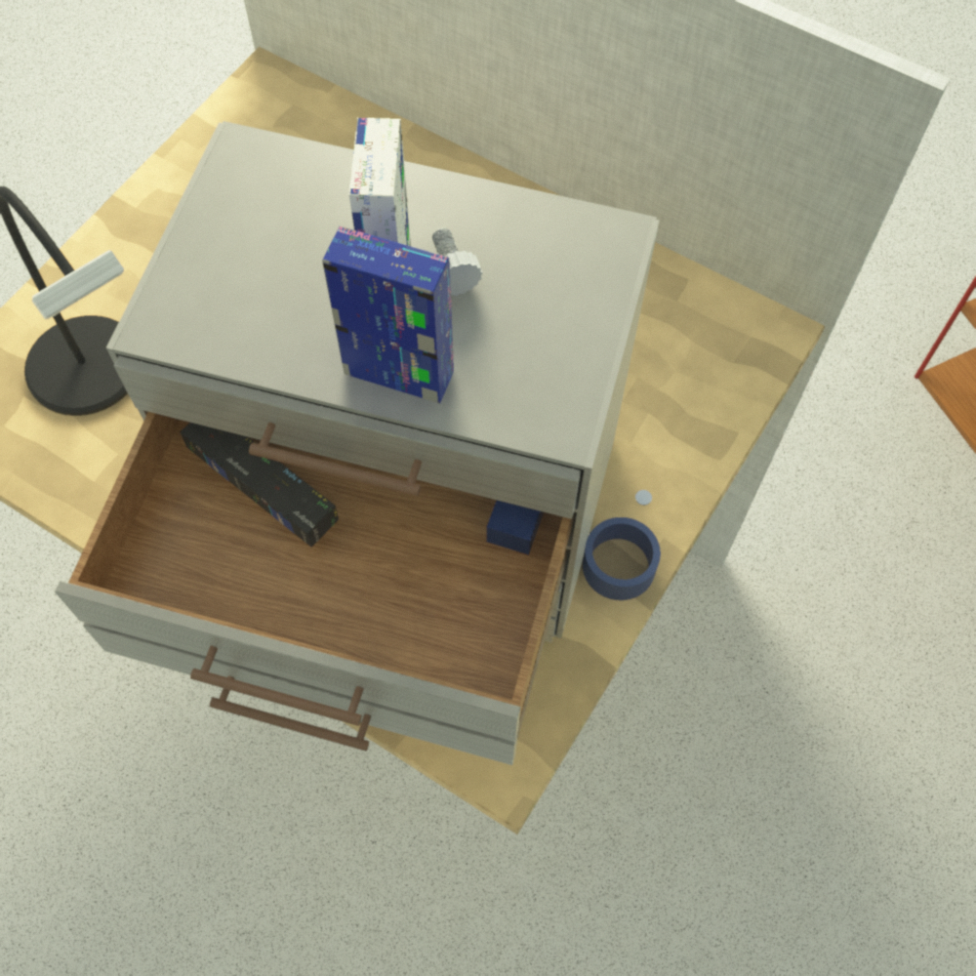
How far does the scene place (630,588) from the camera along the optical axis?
1.48 m

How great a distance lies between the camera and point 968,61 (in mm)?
3129

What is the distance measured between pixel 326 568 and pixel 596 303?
383 mm

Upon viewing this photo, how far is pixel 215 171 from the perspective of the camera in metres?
1.23

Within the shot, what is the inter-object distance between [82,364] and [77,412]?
0.07 metres

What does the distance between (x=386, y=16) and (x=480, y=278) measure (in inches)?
29.07

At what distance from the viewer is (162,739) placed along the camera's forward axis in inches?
91.44

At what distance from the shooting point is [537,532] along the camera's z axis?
4.091 ft

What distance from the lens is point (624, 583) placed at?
1474mm

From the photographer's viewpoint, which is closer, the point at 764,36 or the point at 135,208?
the point at 764,36

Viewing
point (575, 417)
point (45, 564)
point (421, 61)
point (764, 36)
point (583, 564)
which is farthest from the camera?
point (45, 564)

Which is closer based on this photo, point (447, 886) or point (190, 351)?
point (190, 351)

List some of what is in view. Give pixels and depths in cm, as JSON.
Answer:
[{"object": "bolt", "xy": [460, 263], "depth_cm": 112.1}]

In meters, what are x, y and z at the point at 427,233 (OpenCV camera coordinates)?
(-0.061, -0.254, 1.195)

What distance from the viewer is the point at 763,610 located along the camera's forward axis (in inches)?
96.34

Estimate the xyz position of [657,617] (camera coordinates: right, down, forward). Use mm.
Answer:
(345, 263, 2439)

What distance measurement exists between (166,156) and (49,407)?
1.519 ft

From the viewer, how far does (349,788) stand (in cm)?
228.3
